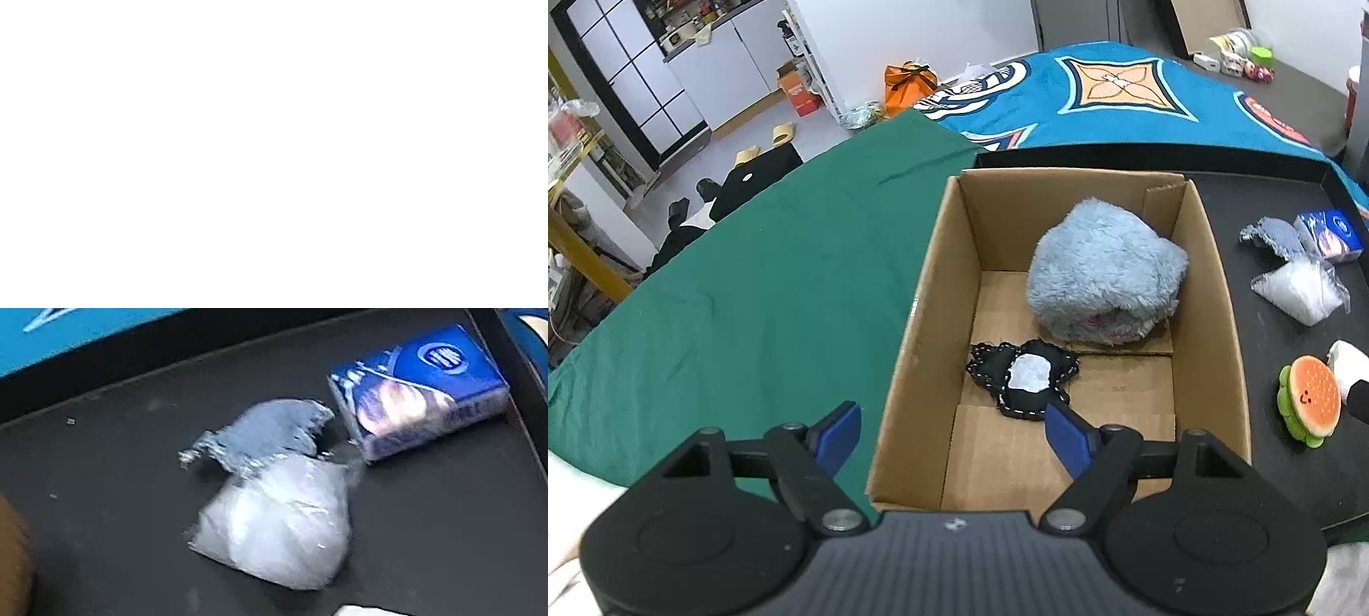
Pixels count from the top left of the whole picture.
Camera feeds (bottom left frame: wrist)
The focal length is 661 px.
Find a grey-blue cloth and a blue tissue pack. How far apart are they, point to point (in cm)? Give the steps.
Grey-blue cloth: pixel (261, 433), depth: about 28.2 cm
Blue tissue pack: pixel (420, 388), depth: about 26.8 cm
Gap in the image plane: about 7.0 cm
Depth gap = 28.2 - 26.8 = 1.4 cm
Straight-line distance = sqrt(gap in the image plane^2 + depth gap^2) = sqrt(7.0^2 + 1.4^2) = 7.1 cm
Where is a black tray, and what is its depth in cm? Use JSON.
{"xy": [508, 545], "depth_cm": 23.6}
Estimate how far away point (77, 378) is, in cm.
38.5
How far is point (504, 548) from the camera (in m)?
0.236
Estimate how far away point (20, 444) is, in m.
0.389
